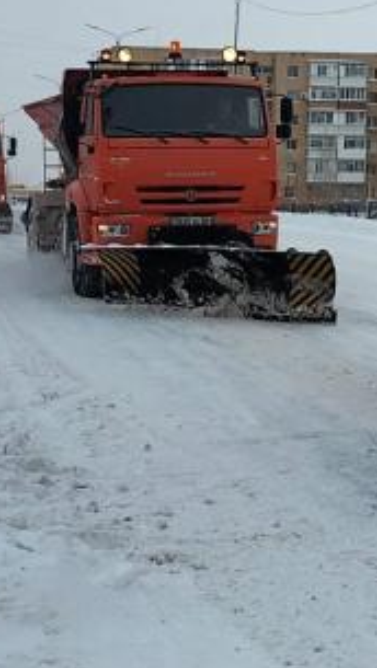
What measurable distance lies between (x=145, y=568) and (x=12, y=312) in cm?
775

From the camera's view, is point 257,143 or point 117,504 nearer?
point 117,504

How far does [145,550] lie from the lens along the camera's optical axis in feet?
13.9

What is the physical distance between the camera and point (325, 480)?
5.41m

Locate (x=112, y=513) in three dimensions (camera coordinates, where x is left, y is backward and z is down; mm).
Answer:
(322, -4673, 763)

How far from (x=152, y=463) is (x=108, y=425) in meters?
0.86

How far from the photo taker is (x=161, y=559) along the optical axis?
4163 mm

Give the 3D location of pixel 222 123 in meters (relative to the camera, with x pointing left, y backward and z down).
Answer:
(-0.36, -12.01, -2.25)

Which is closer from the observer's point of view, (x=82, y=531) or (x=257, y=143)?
(x=82, y=531)

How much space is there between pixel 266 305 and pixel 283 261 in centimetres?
49

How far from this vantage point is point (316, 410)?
7.03 m

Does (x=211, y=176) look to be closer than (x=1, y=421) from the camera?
No

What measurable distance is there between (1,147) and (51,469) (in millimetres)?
23808

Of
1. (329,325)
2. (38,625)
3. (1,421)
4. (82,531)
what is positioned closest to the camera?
(38,625)

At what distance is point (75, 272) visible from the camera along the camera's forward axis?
13.0 metres

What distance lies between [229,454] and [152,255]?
230 inches

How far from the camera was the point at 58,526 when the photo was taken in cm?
439

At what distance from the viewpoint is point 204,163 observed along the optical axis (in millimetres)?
11795

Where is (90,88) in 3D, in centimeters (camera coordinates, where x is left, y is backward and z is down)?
(109, -1254, -274)

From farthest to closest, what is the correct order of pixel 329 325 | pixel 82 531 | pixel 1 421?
pixel 329 325 → pixel 1 421 → pixel 82 531

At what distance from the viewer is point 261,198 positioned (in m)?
11.9

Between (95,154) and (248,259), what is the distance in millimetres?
2095

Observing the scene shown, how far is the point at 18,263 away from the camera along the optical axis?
1752cm
